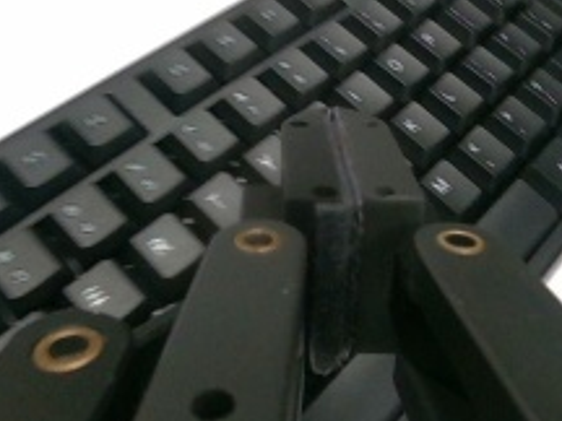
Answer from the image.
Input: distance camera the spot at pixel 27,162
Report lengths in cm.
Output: 14 cm
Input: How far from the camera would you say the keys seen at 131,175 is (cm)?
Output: 15 cm
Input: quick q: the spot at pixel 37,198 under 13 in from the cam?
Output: yes
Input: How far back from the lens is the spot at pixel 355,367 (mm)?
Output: 132 mm
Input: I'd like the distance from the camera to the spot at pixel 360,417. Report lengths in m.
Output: 0.13 m
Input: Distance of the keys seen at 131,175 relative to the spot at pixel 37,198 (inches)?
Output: 1 in
